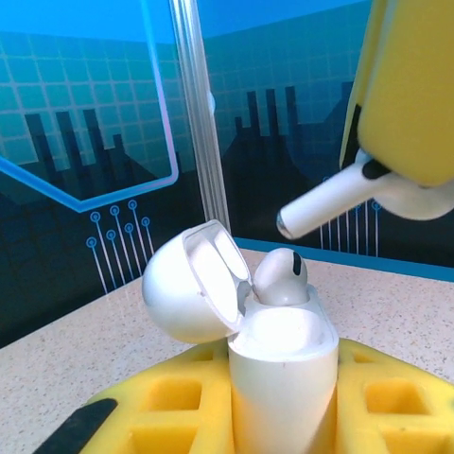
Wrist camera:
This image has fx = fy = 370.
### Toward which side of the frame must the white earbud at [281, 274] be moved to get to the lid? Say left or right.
left

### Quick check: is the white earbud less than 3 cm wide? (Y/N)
Y

